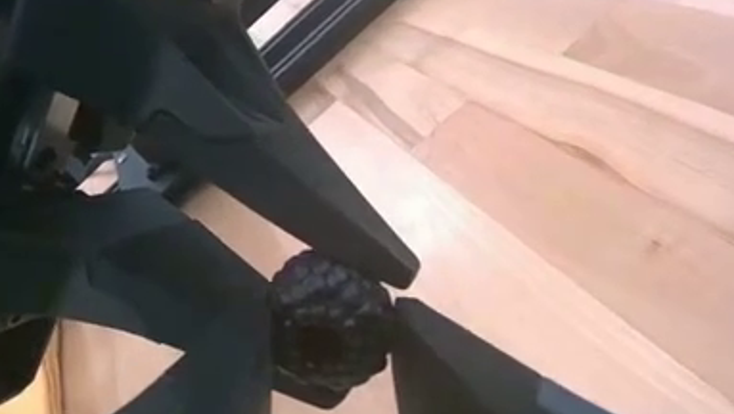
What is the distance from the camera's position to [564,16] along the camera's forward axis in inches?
14.87

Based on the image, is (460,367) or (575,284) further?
(575,284)

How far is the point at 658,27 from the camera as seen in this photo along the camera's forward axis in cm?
33.1

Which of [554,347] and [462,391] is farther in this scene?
[554,347]

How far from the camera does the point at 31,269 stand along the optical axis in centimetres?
12.5

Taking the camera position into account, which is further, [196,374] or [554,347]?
[554,347]

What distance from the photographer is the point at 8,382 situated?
0.524 ft

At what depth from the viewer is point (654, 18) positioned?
0.336 m

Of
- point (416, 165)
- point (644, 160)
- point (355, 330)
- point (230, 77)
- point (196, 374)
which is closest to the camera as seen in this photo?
point (196, 374)

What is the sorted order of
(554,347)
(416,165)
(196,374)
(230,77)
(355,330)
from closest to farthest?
1. (196,374)
2. (355,330)
3. (230,77)
4. (554,347)
5. (416,165)

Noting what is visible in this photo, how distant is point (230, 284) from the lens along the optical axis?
13.4 centimetres

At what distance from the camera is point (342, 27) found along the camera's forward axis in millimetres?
500

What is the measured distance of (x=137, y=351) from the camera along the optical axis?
38.6 centimetres

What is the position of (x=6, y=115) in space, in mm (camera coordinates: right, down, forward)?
(-76, -19, 122)

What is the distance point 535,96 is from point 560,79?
0.015 m

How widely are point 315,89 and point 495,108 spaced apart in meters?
0.174

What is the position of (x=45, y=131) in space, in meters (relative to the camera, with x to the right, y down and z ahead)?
(-0.070, -0.017, 0.127)

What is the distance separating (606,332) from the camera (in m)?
0.242

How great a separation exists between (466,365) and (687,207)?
0.213m

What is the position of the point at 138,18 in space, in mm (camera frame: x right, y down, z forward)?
(-42, -34, 109)

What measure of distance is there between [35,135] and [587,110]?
0.265 meters

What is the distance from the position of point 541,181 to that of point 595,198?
0.028 metres

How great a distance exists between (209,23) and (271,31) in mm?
461
